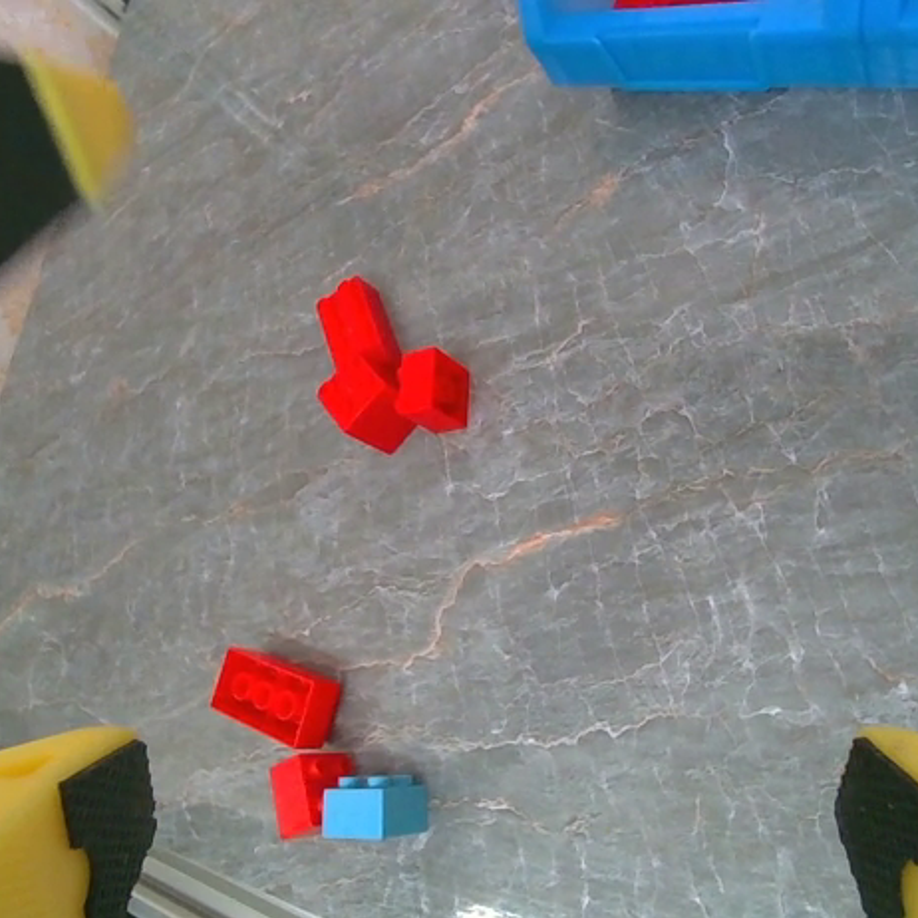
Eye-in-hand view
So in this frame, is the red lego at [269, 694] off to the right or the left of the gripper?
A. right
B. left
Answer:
B
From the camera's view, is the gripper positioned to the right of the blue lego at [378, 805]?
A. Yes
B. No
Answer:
A
